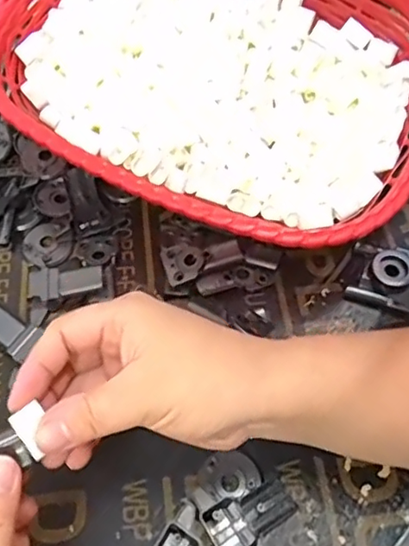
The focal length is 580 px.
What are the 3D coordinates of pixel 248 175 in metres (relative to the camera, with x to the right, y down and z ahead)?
(0.037, -0.080, 0.470)

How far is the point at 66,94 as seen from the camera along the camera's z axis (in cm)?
44.7

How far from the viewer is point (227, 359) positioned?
294mm

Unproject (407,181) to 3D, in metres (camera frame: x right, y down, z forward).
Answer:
(0.140, -0.063, 0.396)

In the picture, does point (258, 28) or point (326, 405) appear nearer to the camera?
point (326, 405)

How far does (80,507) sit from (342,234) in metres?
0.242

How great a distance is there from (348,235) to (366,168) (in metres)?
0.075

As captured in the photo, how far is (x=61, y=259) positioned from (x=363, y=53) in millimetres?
305

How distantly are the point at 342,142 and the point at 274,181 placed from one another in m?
0.063

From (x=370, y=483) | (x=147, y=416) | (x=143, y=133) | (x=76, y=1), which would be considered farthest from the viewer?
(x=76, y=1)

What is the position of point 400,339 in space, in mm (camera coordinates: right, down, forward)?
(108, 36, 326)

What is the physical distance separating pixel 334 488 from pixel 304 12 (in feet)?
1.259

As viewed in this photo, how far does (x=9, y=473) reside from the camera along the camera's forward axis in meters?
0.276

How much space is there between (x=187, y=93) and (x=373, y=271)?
205 mm

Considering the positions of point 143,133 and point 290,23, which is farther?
point 290,23

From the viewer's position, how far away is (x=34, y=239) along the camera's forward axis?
467 millimetres

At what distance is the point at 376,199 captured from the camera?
41.4 centimetres

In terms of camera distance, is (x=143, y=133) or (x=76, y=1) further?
(x=76, y=1)

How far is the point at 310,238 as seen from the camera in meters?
0.386

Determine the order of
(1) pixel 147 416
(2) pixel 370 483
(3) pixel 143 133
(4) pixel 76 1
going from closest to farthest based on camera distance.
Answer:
1. (1) pixel 147 416
2. (2) pixel 370 483
3. (3) pixel 143 133
4. (4) pixel 76 1

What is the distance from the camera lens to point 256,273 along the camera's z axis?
0.451m

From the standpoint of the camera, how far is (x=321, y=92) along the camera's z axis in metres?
0.482

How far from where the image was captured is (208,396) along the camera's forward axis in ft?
0.937
